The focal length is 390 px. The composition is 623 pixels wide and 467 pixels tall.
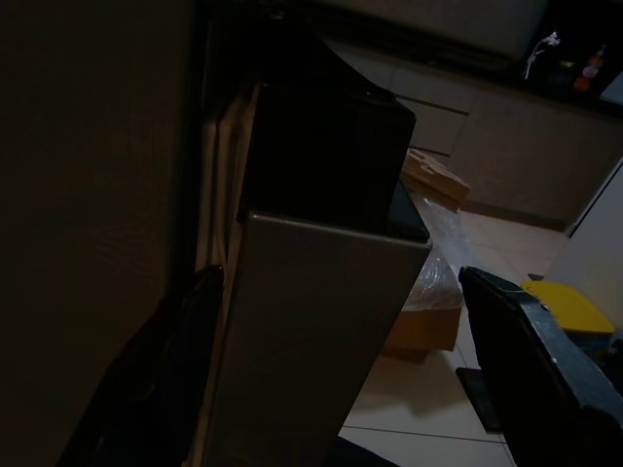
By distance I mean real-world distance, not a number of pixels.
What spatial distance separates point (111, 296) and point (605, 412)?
11.6cm

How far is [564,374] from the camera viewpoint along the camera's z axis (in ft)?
0.22

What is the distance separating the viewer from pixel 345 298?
0.10m

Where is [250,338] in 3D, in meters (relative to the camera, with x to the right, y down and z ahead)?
(-0.018, 0.029, 0.108)

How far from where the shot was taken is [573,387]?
64 millimetres

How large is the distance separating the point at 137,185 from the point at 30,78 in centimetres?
3.0

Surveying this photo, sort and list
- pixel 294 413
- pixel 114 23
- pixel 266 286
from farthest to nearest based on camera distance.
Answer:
pixel 294 413 → pixel 266 286 → pixel 114 23

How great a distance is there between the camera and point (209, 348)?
96 mm

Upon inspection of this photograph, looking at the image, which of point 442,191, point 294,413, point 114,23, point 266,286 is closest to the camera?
point 114,23

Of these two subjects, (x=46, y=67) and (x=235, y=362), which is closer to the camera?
(x=46, y=67)

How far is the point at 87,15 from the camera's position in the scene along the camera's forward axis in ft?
0.25

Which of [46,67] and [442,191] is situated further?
[442,191]

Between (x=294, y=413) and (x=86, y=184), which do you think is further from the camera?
(x=294, y=413)

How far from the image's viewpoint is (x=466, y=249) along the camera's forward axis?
3.569 feet

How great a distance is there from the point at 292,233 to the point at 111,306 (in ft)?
0.20

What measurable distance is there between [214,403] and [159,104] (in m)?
0.09

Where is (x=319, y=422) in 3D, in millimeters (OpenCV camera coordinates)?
(2, 64, 131)

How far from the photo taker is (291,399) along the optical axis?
0.12 m

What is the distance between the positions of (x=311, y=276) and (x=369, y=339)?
2.9 centimetres

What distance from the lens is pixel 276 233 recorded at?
91 millimetres

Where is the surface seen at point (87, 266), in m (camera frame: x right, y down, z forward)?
(-0.062, 0.009, 0.105)

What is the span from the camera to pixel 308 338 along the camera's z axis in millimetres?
109
